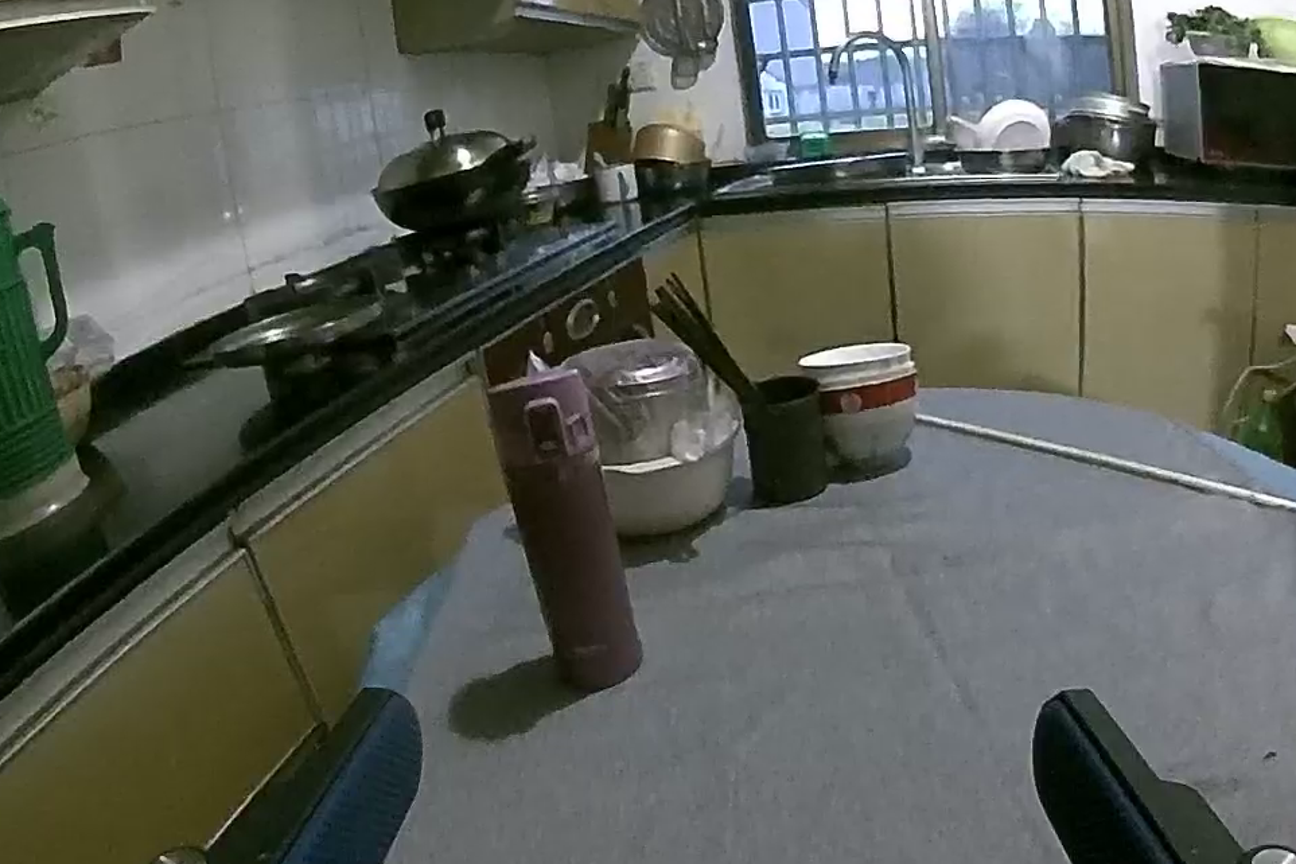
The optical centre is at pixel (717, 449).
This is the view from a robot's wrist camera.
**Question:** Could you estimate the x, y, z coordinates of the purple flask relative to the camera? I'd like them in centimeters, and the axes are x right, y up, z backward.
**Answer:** (-10.8, 3.4, -48.3)

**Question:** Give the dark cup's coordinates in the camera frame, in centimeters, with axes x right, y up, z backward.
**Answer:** (6.3, 2.6, -78.0)

